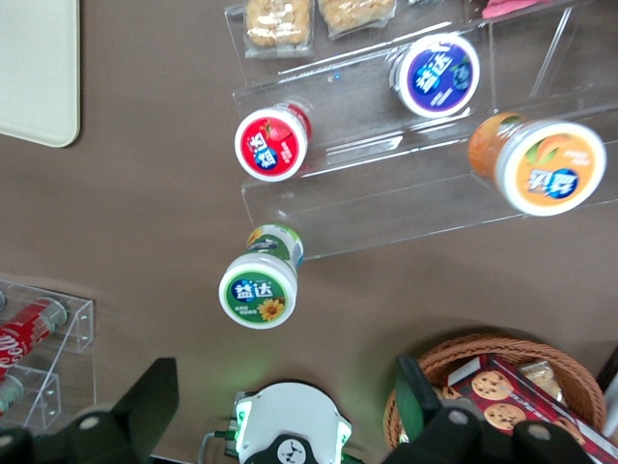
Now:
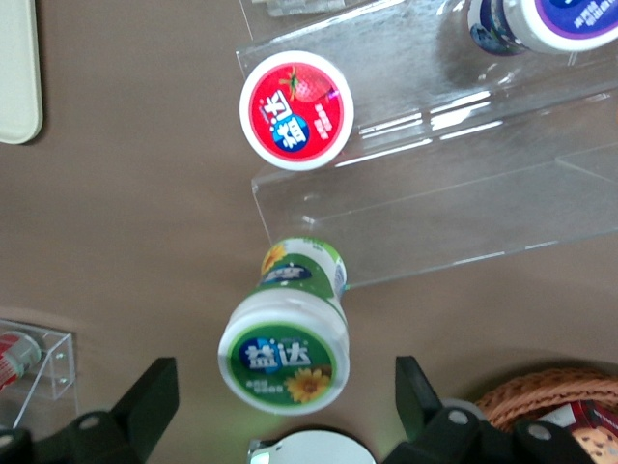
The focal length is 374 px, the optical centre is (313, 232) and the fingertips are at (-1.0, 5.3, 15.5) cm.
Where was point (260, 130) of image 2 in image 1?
[247, 155]
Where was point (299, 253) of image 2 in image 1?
[271, 234]
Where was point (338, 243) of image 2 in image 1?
[298, 228]
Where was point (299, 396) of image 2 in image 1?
[266, 316]
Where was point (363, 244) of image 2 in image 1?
[315, 229]
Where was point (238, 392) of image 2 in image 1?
[230, 314]
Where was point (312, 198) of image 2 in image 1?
[281, 199]
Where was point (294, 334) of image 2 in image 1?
[263, 278]
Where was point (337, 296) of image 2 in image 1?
[293, 262]
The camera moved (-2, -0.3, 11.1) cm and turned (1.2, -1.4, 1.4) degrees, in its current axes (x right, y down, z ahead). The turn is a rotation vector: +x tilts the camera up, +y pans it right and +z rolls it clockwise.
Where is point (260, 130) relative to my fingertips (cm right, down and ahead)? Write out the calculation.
In image 1: (247, 155)
Lens distortion: small
With the camera's turn undone = (247, 155) rotated by (-1.2, 1.4, -1.4) degrees = (255, 165)
Shift in y = 165 - 130 = 35 px
Pixels from centre = 165 - 232 = -67 px
Depth = (focal length * move down - pixels from centre * move ahead) / shift = (374 * (-0.3) - (-67) * 11.1) / 35 = (-112.2 - (-743.7)) / 35 = 631.5 / 35 = 18.0 cm
Right of the camera = (x - centre x) * depth / focal length = (260 - 313) * 18.0 / 374 = -2.6 cm
Down from the camera = (y - centre y) * depth / focal length = (130 - 232) * 18.0 / 374 = -4.9 cm
Offset = (right, down, depth) - fingertips = (-2.6, -4.9, 18.0) - (-1.0, 5.3, 15.5) = (-1.6, -10.2, 2.5) cm
Is that point where the fingertips would close? no
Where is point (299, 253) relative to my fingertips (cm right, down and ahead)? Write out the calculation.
In image 1: (271, 234)
Lens distortion: small
With the camera's turn undone = (271, 234) rotated by (-1.2, 1.4, -1.4) degrees = (280, 243)
Shift in x = 280 - 299 = -19 px
Pixels from centre = 280 - 313 = -33 px
Depth = (focal length * move right - pixels from centre * move ahead) / shift = (374 * (-2) - (-33) * 11.1) / (-19) = (-748 - (-366.3)) / (-19) = -381.7 / (-19) = 20.1 cm
Right of the camera = (x - centre x) * depth / focal length = (299 - 313) * 20.1 / 374 = -0.8 cm
Down from the camera = (y - centre y) * depth / focal length = (253 - 232) * 20.1 / 374 = 1.1 cm
Offset = (right, down, depth) - fingertips = (-0.8, 1.1, 20.1) - (-1.0, 5.3, 15.5) = (0.2, -4.2, 4.6) cm
Is that point where the fingertips would close? no
